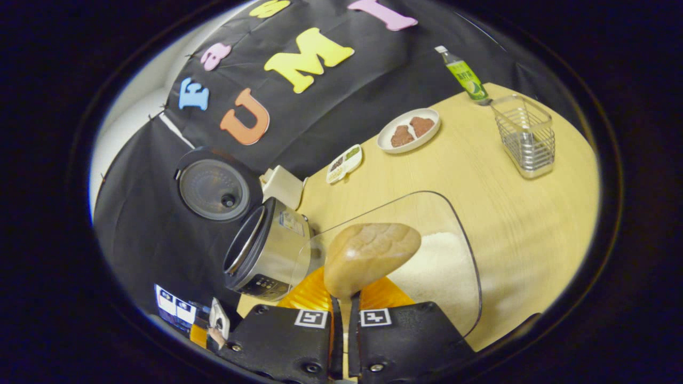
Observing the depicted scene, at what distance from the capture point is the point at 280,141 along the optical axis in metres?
0.796

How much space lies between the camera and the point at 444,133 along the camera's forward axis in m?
0.366

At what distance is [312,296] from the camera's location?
88 mm

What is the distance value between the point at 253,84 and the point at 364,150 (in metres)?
0.679

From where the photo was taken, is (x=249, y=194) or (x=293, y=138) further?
(x=293, y=138)

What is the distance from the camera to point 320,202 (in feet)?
1.874

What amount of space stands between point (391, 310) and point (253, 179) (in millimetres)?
388

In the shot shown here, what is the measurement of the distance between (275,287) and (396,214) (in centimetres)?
27.1

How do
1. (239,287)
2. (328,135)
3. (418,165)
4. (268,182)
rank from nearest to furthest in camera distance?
(239,287)
(418,165)
(268,182)
(328,135)

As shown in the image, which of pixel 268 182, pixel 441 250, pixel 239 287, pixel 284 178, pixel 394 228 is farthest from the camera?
pixel 284 178

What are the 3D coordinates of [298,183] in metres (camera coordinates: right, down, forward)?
(-0.189, -0.060, 0.728)

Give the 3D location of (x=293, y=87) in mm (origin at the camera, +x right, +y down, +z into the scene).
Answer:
(-219, -564, 615)

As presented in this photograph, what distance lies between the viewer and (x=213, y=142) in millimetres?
791

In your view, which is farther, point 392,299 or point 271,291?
point 271,291

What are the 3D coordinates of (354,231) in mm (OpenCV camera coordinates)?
(6, 20, 84)

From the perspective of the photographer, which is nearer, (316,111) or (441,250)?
(441,250)

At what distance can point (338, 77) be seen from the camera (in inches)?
22.32

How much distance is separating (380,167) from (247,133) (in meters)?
0.742

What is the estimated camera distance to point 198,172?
29.9 cm

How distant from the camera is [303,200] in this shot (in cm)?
69.3

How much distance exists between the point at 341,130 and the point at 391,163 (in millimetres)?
408

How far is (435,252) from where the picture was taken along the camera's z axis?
201 millimetres

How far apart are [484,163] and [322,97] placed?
0.691 meters
